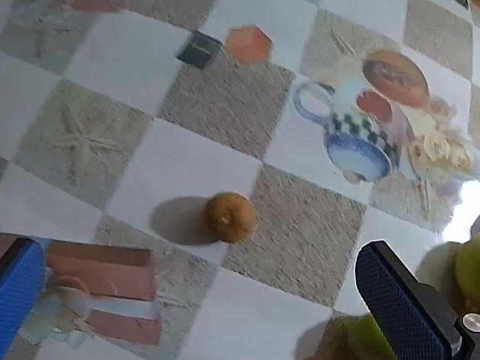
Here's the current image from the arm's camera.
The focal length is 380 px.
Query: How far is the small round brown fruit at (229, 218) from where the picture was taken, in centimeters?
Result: 17 cm
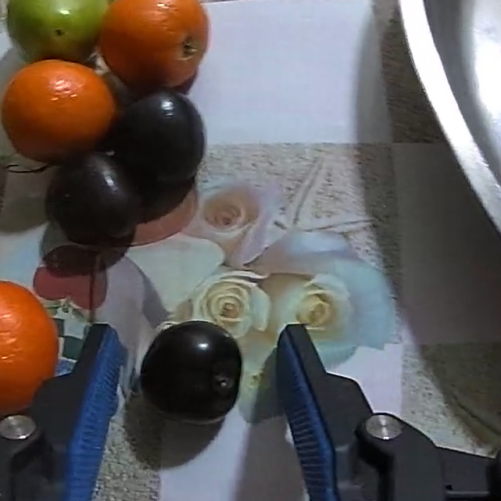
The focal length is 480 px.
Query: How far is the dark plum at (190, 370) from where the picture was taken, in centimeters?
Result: 12 cm
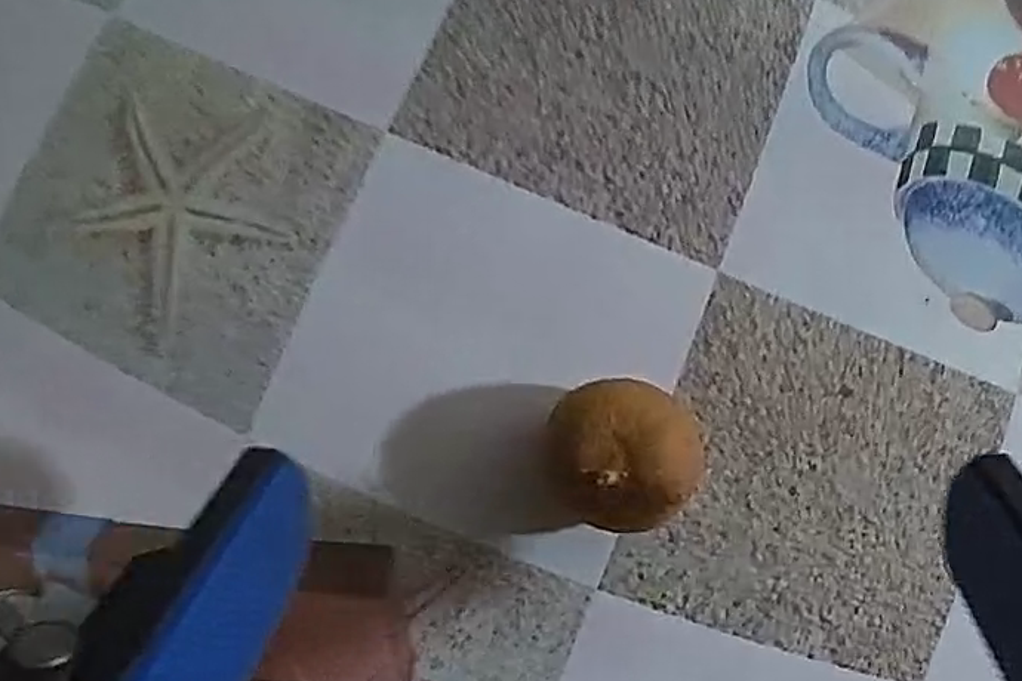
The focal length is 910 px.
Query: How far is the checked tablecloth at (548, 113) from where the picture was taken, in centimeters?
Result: 17 cm
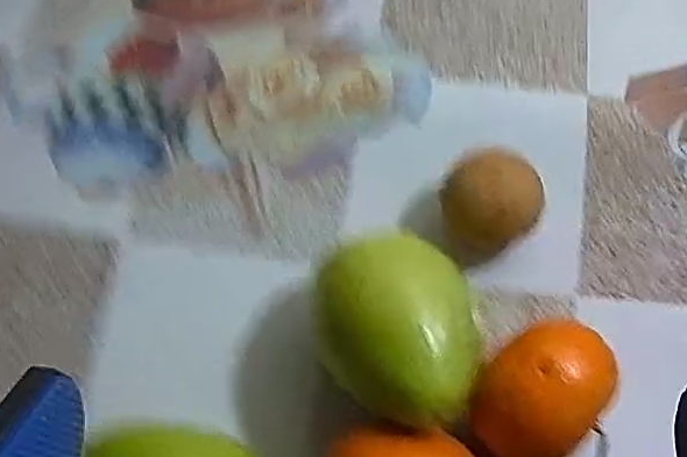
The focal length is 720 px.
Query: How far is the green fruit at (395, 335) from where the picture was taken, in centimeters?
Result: 15 cm
